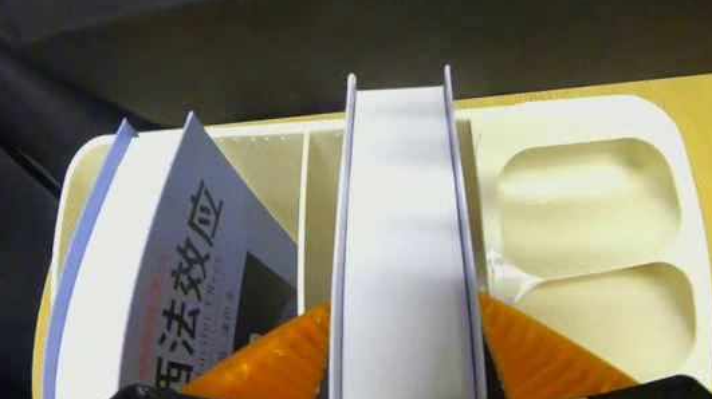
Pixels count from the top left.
Q: Which of the white bookshelf at <593, 206> and the white book at <406, 220> is at the greater distance from the camera?
A: the white bookshelf
Q: Which of the surface at <109, 74> and the surface at <546, 2> is at the greater distance from the camera?
A: the surface at <109, 74>
Q: Which of the surface at <553, 24> and the surface at <299, 336> is at the greater distance from the camera?
A: the surface at <553, 24>
Q: Which of the surface at <709, 7> and the surface at <656, 391> is at the greater distance from the camera?
A: the surface at <709, 7>
Q: Depth of the surface at <85, 8> from the viewer?
A: 32.5 cm
Q: What is the true 3D distance from the surface at <709, 7> to the white bookshelf at <593, 206>?
A: 31.7 cm
